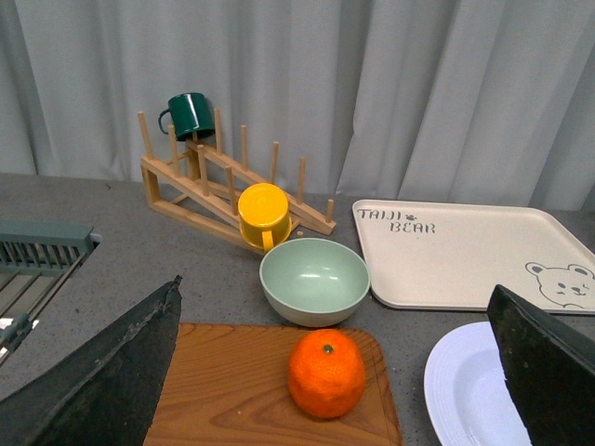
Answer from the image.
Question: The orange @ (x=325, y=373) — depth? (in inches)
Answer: Roughly 12.6 inches from the viewpoint.

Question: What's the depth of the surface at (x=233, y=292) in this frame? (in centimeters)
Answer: Close to 50.4 centimeters.

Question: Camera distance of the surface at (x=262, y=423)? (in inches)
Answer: The surface at (x=262, y=423) sits about 13.6 inches away.

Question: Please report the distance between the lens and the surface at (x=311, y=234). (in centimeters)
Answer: About 63.3 centimeters.

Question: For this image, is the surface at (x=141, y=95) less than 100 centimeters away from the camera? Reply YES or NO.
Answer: YES.

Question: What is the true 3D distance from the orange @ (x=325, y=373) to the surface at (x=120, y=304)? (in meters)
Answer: It's about 0.297 meters.

